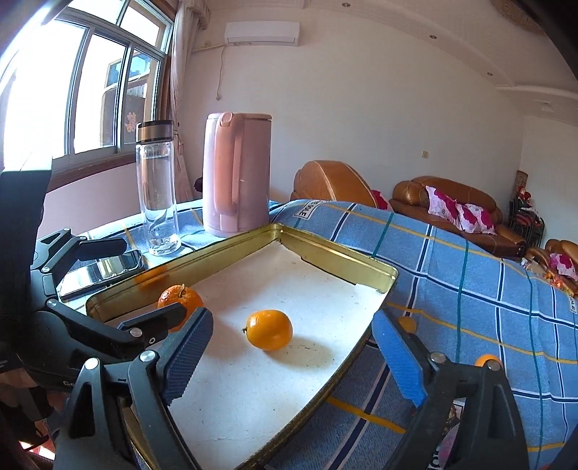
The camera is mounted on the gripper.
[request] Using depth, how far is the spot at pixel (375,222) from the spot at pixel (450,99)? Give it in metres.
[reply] About 3.2 meters
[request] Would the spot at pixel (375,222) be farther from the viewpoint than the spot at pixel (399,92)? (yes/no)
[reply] No
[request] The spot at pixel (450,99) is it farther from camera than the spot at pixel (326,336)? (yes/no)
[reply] Yes
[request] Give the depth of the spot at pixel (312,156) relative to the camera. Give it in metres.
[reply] About 2.3 meters
